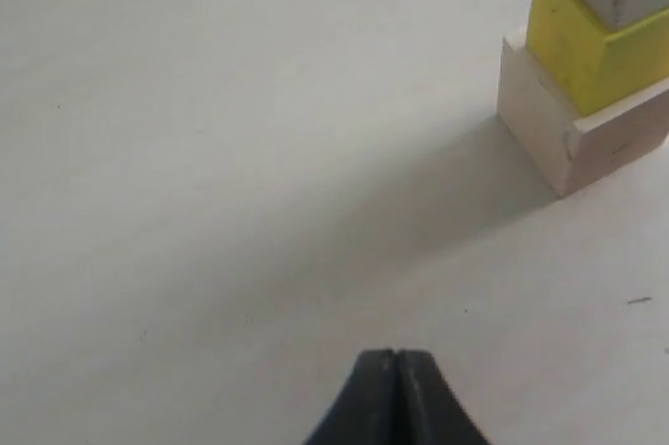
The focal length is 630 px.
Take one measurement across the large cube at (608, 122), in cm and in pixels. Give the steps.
Real span ≈ 10.7 cm
Opposite edges: (497, 105), (668, 132)
Span in the image = √((668 − 497)² + (132 − 105)²) = 173 px
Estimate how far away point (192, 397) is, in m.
0.378
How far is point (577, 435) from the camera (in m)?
0.348
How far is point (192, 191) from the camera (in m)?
0.437
